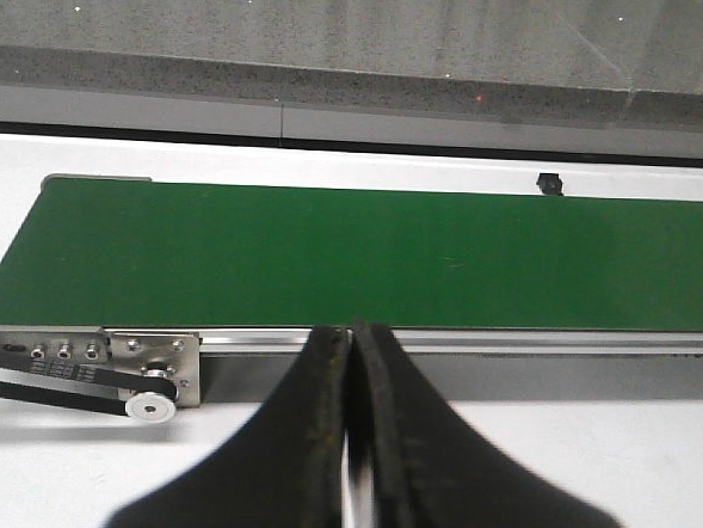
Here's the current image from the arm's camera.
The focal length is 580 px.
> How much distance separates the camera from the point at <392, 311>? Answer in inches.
14.8in.
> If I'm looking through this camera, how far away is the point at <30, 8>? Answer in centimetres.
62.6cm.
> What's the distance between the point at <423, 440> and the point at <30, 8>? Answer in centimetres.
72.2cm.
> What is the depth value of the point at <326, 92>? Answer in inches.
23.7in.
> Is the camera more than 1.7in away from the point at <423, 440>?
Yes.
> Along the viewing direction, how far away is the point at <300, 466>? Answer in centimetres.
6.9cm.
